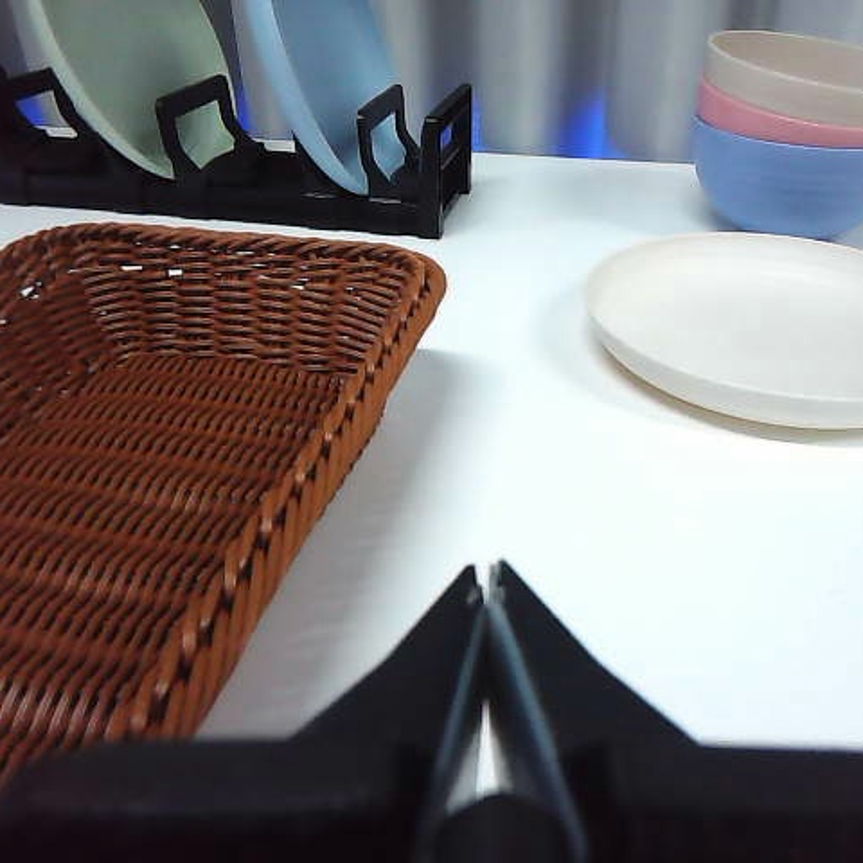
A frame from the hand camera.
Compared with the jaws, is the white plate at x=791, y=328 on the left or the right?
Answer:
right
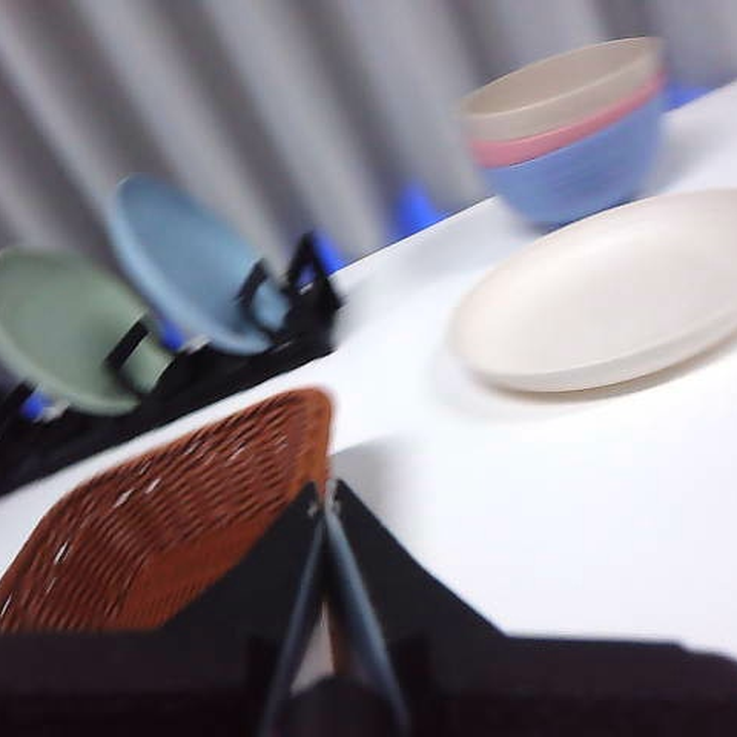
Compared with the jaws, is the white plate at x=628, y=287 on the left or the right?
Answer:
right
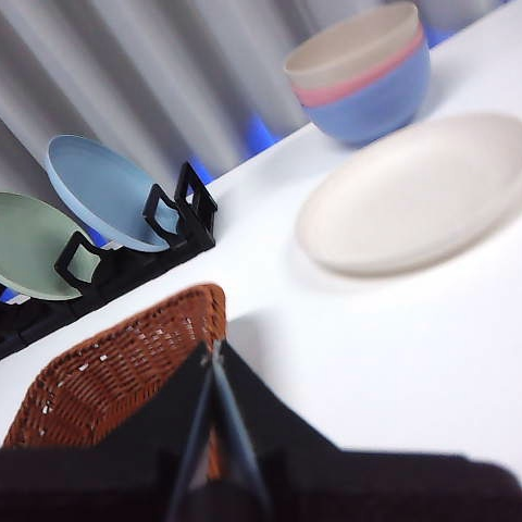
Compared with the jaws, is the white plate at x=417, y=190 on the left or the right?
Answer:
right
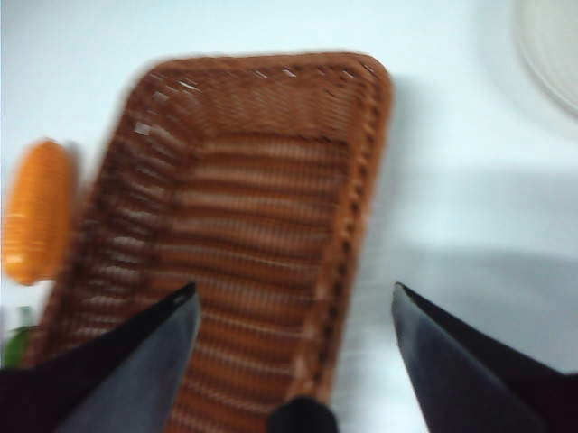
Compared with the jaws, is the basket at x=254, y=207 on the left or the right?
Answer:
left
